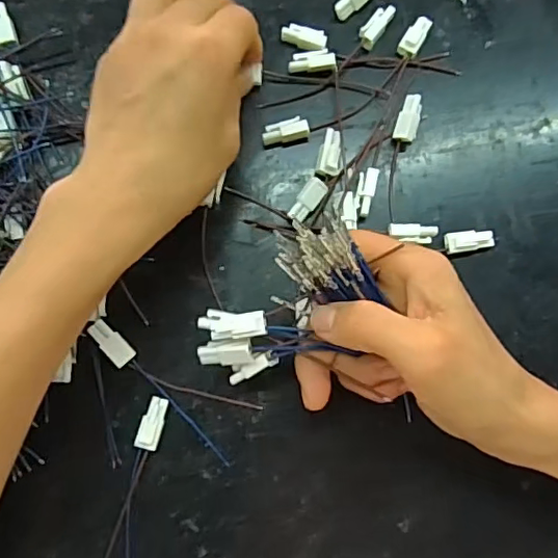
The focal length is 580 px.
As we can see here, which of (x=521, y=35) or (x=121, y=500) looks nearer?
(x=121, y=500)

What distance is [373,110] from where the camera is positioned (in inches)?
12.63

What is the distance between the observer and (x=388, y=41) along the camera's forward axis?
33.0 centimetres

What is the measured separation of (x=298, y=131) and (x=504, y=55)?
0.426 ft

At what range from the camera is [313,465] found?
11.55 inches

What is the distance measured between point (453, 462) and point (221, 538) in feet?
0.40

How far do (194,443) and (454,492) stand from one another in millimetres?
133

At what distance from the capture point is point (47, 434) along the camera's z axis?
29.5 cm

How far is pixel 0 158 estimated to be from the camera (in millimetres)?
306

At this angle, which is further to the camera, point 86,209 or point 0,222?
point 0,222

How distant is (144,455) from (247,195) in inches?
5.61

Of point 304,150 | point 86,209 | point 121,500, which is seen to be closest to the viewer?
point 86,209

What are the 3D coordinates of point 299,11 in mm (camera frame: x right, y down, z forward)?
(12, -152, 330)

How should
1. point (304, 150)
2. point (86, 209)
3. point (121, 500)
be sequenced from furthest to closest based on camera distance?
point (304, 150) → point (121, 500) → point (86, 209)

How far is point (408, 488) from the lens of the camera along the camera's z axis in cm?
29.0

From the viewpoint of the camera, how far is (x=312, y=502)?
0.29 m

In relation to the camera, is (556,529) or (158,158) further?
(556,529)

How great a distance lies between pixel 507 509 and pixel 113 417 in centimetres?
20.4

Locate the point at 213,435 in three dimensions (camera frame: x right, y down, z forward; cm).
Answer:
(-3.2, 7.9, 29.5)

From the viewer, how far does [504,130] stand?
32.1 cm

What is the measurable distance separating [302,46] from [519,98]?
12.6cm

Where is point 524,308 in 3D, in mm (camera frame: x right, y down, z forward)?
(132, 16, 306)

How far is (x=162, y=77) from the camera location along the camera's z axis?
24.1cm
